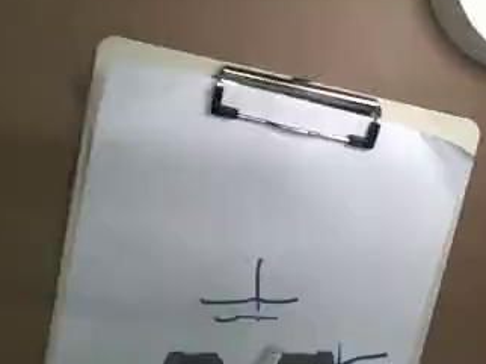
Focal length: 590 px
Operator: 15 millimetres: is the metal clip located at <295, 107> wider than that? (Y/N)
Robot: Y.
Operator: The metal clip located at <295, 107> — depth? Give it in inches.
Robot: Approximately 12.8 inches.
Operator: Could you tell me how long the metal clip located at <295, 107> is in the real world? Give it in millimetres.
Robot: Approximately 96 millimetres.
